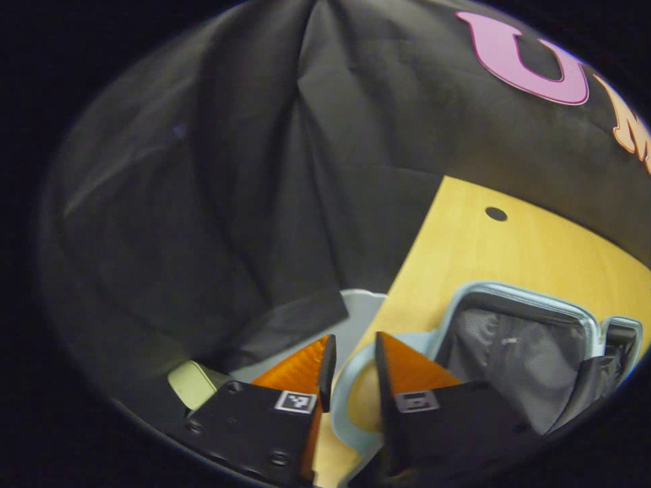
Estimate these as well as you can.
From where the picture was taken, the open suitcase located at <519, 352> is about 119mm away.
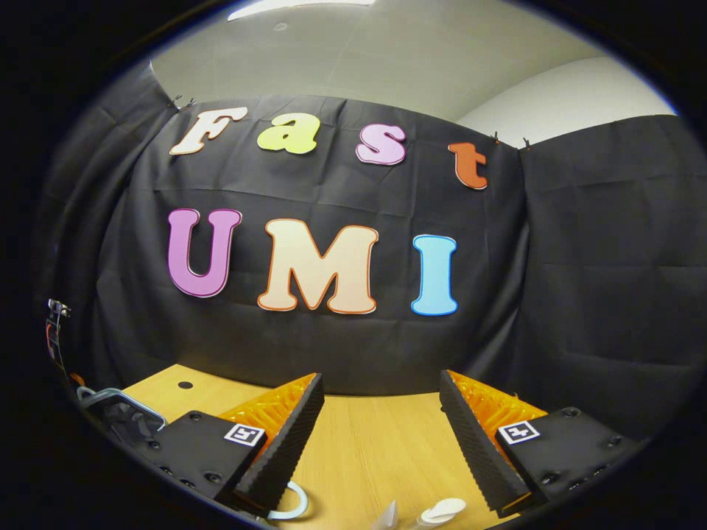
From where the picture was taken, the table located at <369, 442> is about 435mm away.
